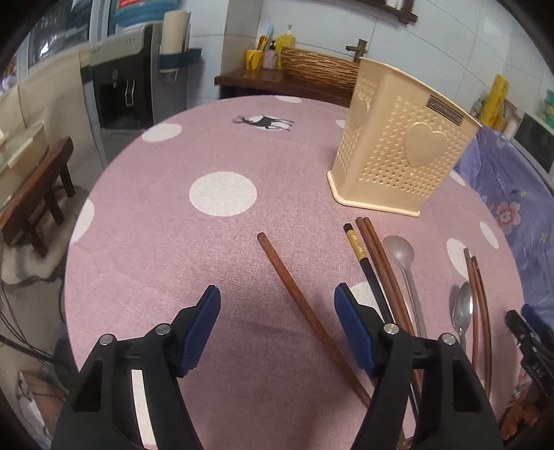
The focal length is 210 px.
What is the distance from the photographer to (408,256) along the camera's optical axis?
0.187 metres

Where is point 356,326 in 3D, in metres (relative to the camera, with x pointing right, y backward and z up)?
(0.033, -0.079, -0.040)

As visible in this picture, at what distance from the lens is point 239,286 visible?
0.151 meters

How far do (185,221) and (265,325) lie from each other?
115 millimetres

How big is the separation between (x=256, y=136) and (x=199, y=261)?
222 millimetres

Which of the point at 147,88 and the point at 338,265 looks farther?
the point at 147,88

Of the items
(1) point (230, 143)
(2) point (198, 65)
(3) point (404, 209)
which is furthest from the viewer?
(2) point (198, 65)

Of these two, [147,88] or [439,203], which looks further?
[147,88]

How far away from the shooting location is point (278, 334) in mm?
133

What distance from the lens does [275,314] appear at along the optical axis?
5.59 inches

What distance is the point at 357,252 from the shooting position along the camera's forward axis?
0.185 m

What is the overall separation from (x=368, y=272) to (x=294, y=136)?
0.248 m

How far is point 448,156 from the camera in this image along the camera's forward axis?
0.537 feet

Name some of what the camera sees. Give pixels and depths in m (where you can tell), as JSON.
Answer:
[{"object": "single brown chopstick", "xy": [305, 312], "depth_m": 0.143}, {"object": "wooden stool", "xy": [31, 194]}, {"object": "pale spoon", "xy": [403, 256], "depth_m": 0.188}, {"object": "cream perforated utensil holder", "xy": [398, 152], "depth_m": 0.172}]

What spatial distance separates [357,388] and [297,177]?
22.4cm

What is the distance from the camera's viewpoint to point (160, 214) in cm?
18.1

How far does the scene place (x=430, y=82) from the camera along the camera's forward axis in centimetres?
72.3

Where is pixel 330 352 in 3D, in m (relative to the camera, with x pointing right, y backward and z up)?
(0.037, -0.127, -0.084)
